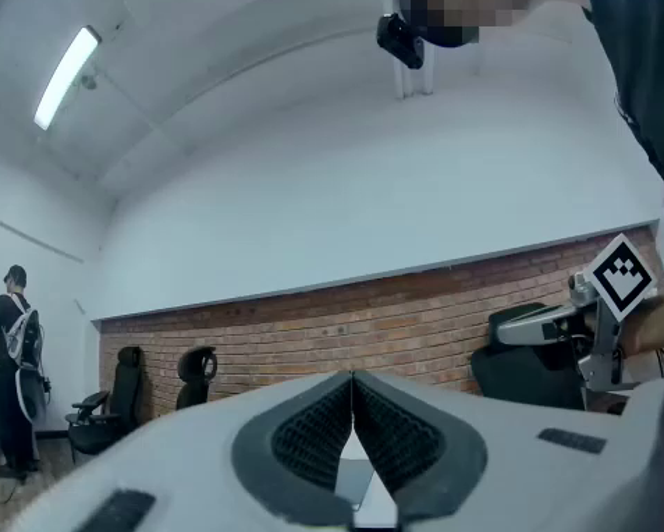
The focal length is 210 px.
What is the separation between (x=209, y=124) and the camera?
1819 millimetres

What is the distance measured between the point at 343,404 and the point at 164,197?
2.65 metres

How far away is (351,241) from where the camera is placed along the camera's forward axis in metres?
1.05

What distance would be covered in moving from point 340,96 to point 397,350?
2.02 metres

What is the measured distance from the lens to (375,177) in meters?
1.15

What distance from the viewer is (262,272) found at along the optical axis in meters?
1.16

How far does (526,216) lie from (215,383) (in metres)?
2.08

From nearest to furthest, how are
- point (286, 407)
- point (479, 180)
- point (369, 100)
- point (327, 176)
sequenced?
point (286, 407)
point (479, 180)
point (327, 176)
point (369, 100)

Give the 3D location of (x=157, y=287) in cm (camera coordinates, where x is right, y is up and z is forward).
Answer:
(-140.5, -16.8, 144.4)

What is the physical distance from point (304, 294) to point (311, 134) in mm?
1199

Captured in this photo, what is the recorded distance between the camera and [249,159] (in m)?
1.57

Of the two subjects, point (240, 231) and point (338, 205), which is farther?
point (240, 231)

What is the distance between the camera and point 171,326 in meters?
1.46

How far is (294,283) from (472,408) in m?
1.04

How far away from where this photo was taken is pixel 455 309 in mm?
925

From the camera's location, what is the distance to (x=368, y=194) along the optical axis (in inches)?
44.12

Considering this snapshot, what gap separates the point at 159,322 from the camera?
1530mm

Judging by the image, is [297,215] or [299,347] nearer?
[299,347]

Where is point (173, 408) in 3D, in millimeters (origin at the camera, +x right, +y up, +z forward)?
(-1231, -1073, 1218)

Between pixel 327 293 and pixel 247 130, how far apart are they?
5.887ft

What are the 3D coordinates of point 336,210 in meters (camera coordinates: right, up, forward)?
(0.021, 0.306, 1.142)

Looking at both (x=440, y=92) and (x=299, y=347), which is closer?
(x=299, y=347)

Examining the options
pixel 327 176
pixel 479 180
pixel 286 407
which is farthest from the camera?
pixel 327 176
